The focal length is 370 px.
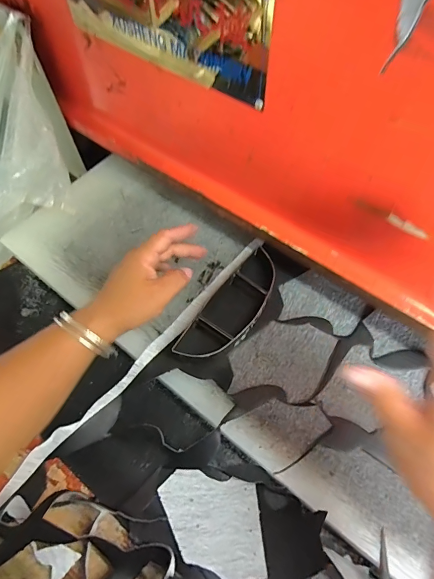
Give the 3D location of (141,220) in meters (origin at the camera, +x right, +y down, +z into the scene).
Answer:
(-0.116, -0.106, 0.567)

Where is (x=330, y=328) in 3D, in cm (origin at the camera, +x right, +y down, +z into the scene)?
(14.6, 5.0, 47.8)

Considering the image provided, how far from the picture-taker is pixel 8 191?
1.663 feet

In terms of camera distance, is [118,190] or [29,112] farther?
[118,190]

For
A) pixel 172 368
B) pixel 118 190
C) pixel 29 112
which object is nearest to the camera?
pixel 172 368

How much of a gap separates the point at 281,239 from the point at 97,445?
33.3cm

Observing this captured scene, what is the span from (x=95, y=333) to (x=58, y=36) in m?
0.431

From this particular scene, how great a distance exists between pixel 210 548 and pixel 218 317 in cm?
25.4

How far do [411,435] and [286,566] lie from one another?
236mm

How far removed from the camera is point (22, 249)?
1.834 feet

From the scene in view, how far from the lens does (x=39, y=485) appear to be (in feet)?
1.348

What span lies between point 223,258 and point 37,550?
39.0cm

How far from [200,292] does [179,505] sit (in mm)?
254

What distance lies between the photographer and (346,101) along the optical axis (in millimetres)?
318

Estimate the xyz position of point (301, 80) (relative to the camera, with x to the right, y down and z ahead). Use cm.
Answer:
(7.4, -18.3, 32.6)

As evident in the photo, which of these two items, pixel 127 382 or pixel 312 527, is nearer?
pixel 312 527

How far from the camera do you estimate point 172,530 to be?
0.392m

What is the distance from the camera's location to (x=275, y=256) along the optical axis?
0.539m

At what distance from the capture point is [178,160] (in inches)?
20.35

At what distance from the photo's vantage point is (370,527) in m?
0.374

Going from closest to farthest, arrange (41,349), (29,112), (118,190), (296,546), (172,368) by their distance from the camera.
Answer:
(41,349) → (296,546) → (172,368) → (29,112) → (118,190)

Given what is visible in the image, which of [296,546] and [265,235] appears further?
[265,235]

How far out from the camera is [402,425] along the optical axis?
0.238m
